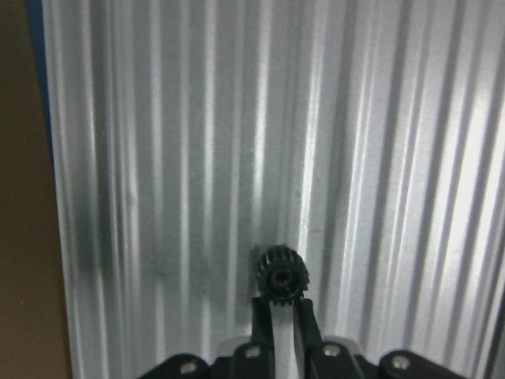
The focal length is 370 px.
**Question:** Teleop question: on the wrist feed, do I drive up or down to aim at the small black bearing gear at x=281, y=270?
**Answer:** Up

